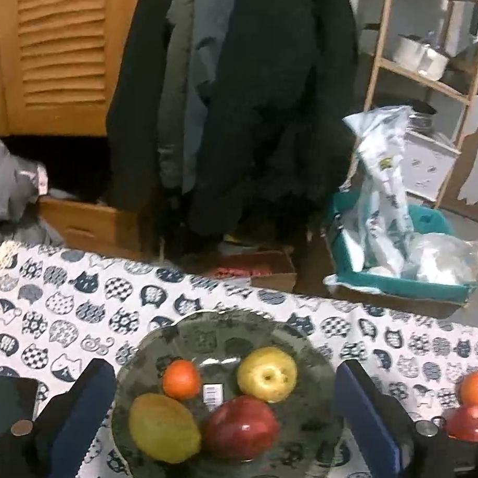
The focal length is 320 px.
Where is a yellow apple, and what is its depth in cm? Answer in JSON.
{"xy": [267, 374], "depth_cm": 30.5}
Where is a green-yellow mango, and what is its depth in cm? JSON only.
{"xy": [164, 427], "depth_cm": 26.8}
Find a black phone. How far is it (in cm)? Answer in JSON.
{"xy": [9, 404], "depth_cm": 29.8}
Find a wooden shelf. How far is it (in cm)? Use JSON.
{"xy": [424, 82], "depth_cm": 56.2}
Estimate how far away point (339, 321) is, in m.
0.423
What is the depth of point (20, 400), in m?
0.306
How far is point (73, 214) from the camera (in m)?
0.817
